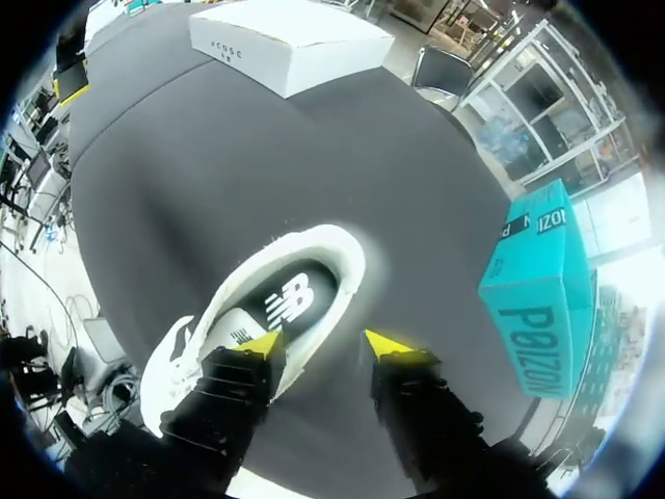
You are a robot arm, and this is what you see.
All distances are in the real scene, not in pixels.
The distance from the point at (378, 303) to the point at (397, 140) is 10.1 in.
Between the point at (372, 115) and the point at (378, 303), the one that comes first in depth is the point at (378, 303).
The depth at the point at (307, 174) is 10.4 in.
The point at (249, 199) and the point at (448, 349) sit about 13.2 in from each other.
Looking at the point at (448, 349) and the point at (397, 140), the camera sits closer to the point at (448, 349).
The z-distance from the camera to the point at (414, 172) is 12.1 in.
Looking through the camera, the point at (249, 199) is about 9.6 in away.
